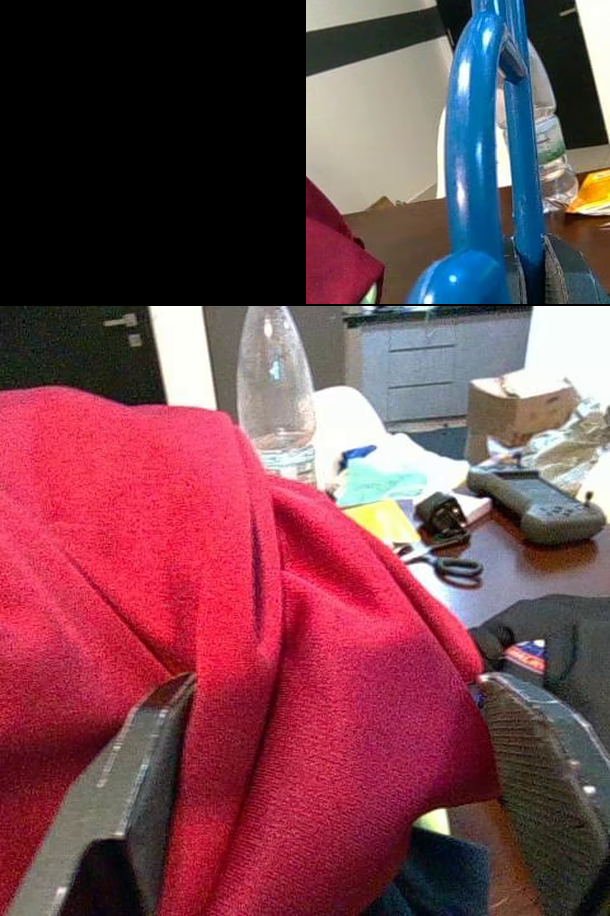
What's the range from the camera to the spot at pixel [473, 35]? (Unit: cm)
8 cm.

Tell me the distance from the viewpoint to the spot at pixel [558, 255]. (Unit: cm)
9 cm.

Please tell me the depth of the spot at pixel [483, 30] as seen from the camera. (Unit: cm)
8 cm.

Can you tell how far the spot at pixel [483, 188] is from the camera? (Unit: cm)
7 cm.

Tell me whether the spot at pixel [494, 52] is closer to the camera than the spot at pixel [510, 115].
Yes.

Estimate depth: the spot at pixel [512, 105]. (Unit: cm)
11 cm.

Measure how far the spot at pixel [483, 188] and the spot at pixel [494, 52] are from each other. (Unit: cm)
3 cm.

